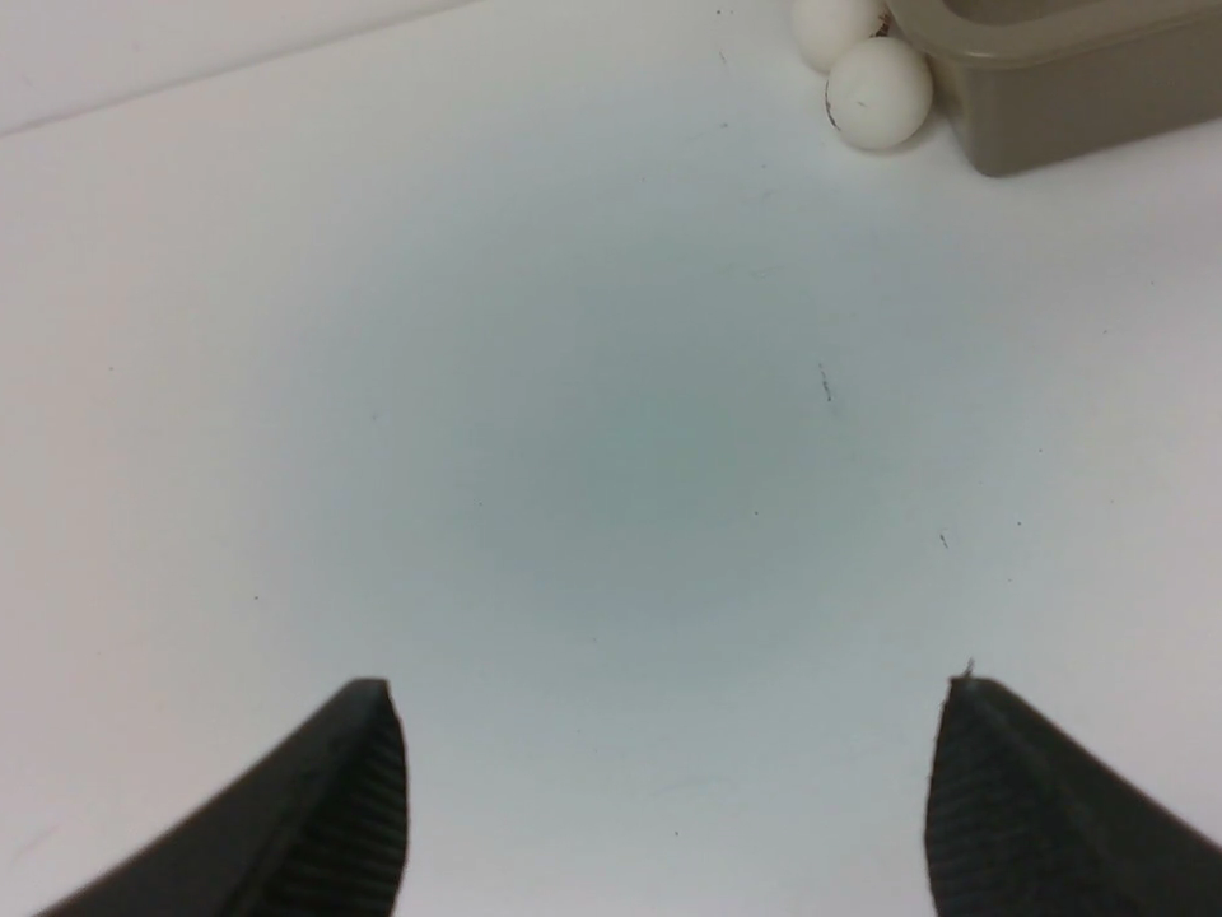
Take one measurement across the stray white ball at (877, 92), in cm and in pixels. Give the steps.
Actual size: about 3.8 cm
Edges: (842, 57), (916, 131)
Size in pixels = sqrt((916 - 842)^2 + (131 - 57)^2) = 105 px
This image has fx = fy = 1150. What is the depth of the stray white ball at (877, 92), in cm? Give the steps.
Depth = focal length * actual size / size in pixels = 1150 * 3.8 / 105 = 41.6 cm
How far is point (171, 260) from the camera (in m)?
0.480
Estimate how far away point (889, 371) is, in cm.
39.5
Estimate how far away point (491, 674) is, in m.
0.362
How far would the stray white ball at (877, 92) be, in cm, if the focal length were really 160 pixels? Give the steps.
Depth = focal length * actual size / size in pixels = 160 * 3.8 / 105 = 5.8 cm
